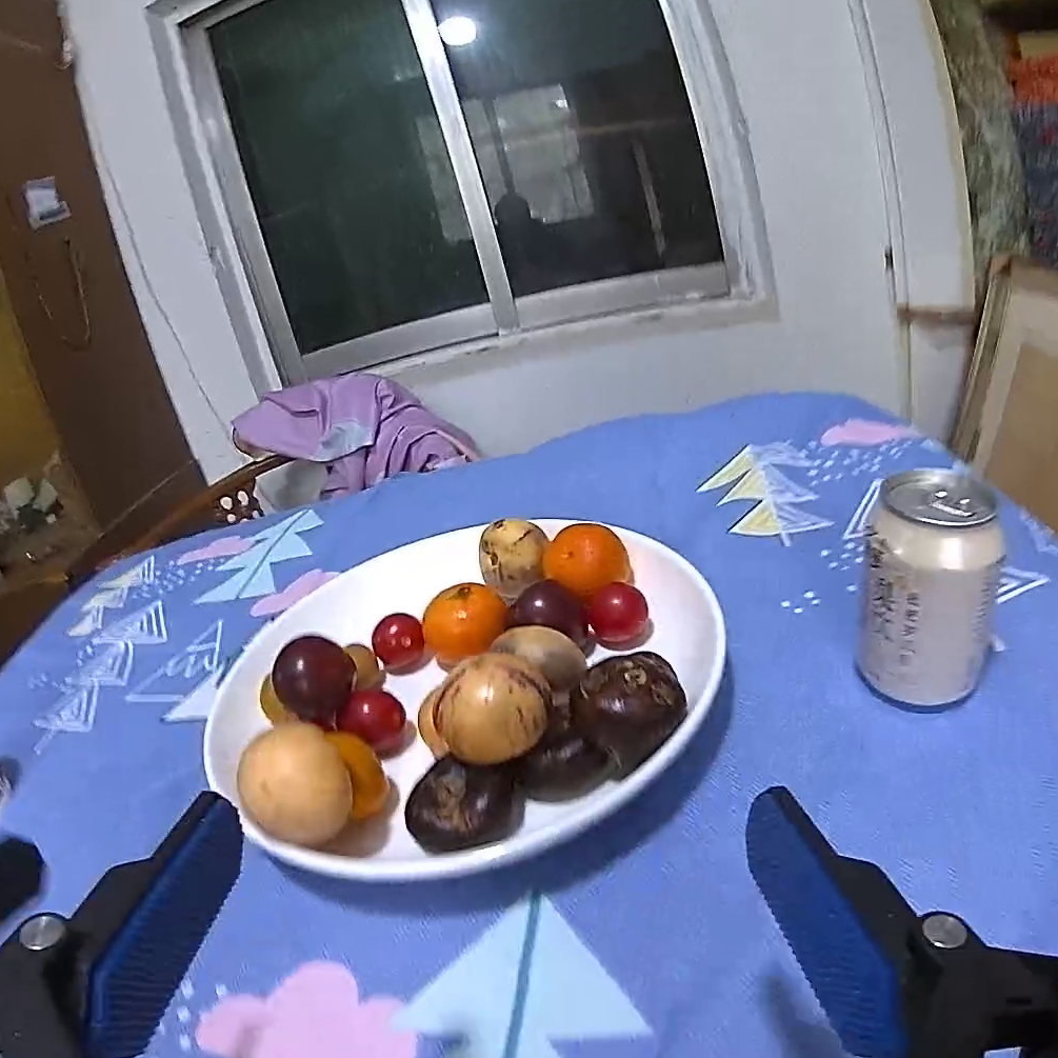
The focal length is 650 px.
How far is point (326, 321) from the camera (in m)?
1.42
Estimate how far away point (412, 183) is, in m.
1.21
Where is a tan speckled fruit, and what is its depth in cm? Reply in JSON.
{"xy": [291, 779], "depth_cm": 21.9}
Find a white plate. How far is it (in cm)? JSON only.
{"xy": [689, 632], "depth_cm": 29.8}
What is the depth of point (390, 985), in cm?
20.4
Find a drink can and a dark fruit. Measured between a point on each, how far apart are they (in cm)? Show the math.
Drink can: at (934, 546), depth ≈ 20.4 cm
Dark fruit: at (314, 675), depth ≈ 26.9 cm
Offset in the image plane ≈ 24.8 cm
Depth offset = 26.9 − 20.4 = 6.5 cm
Total distance = √(offset in the image plane² + depth offset²) = √(24.8² + 6.5²) = 25.6 cm
